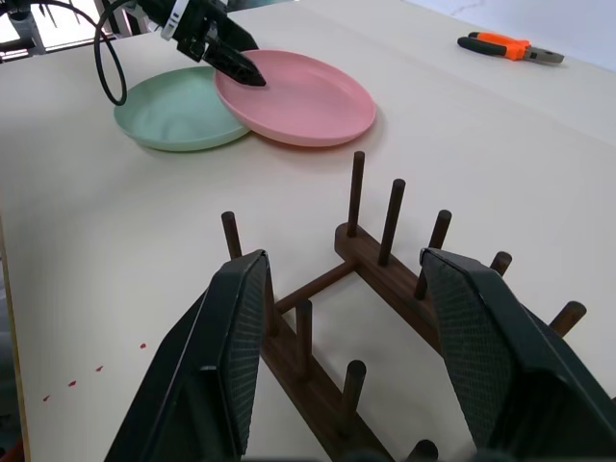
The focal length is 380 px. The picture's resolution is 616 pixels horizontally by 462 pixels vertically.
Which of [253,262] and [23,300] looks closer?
[253,262]

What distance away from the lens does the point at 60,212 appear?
1.117ft

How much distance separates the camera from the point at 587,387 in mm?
61

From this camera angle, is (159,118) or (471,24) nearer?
(159,118)

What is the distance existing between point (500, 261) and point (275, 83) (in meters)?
0.36

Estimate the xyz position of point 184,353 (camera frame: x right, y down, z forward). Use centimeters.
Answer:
(-2.0, 2.1, 6.5)

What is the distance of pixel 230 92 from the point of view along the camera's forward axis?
0.42m

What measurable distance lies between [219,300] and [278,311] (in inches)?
7.43

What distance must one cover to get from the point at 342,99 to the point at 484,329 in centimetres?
42.9

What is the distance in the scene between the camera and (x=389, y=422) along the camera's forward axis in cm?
21.8

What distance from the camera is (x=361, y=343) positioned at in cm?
25.4

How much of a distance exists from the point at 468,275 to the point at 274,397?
183 millimetres

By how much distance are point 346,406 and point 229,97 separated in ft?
1.11

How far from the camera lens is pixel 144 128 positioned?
427mm

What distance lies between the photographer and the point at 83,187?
363 mm

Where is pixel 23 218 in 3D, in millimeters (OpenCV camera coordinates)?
(-248, -13, 335)

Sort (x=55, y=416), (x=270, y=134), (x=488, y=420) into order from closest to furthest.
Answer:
(x=488, y=420), (x=55, y=416), (x=270, y=134)

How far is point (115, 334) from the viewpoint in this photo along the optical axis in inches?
10.22

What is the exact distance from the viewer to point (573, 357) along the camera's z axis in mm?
63

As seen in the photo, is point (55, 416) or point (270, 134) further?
point (270, 134)

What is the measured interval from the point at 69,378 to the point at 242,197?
0.19 metres

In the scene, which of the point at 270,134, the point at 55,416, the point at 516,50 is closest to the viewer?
the point at 55,416

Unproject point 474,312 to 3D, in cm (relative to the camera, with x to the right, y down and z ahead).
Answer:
(3.4, 1.6, 7.4)
